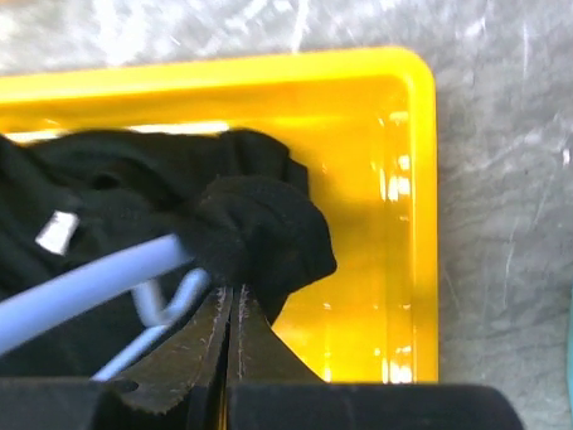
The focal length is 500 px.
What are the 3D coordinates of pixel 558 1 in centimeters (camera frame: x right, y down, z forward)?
(14.3, -11.2, 27.5)

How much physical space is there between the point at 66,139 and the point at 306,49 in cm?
14.6

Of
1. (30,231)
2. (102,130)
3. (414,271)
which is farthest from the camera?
(102,130)

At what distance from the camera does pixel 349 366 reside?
0.915 ft

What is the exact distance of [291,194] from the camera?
0.16m

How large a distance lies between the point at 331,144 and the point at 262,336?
194mm

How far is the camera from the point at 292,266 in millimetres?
158

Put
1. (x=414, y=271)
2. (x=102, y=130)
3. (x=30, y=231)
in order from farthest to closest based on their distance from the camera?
1. (x=102, y=130)
2. (x=30, y=231)
3. (x=414, y=271)

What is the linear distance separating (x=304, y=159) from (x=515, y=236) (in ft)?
0.40

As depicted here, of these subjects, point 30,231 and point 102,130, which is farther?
point 102,130

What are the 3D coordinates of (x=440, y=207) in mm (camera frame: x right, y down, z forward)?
(84, -4, 278)

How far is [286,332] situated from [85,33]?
216 mm

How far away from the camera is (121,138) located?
26.4 centimetres

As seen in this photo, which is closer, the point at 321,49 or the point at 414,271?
the point at 414,271

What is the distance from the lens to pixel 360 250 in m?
0.28

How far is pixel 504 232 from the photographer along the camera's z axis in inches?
10.85

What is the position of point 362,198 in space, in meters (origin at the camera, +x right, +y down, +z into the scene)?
(0.041, -0.009, 0.279)

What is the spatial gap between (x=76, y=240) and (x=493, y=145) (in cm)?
22.6

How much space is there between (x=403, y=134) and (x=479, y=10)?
101mm

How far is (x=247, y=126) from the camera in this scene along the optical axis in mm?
283

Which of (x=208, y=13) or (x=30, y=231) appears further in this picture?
(x=208, y=13)

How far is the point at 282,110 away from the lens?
0.27m

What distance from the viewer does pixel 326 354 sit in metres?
0.28
